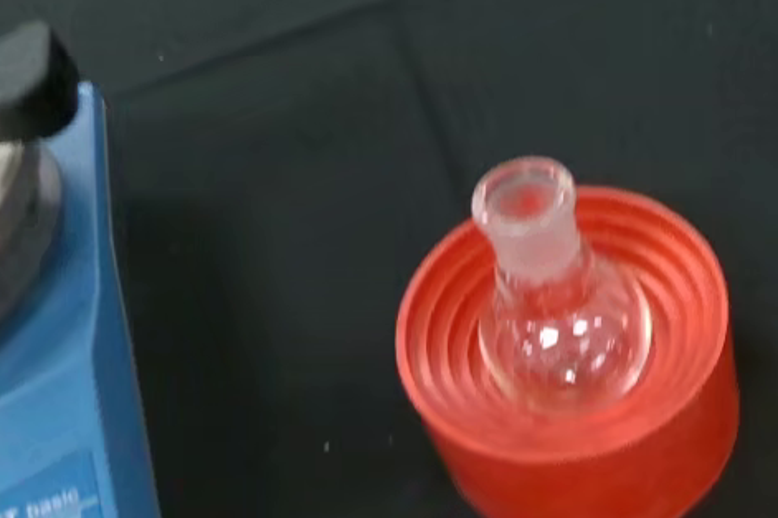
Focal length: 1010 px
Guess the length of the flask at x=554, y=320.
(A) 71 mm
(B) 110 mm
Answer: (A)
Jaw opening for the flask at x=554, y=320?
(A) 41 mm
(B) 91 mm
(C) 19 mm
Answer: (A)
What's the z-distance of the flask at x=554, y=320 from the camera?
(A) 125 mm
(B) 274 mm
(C) 57 mm
(D) 603 mm
Answer: (B)
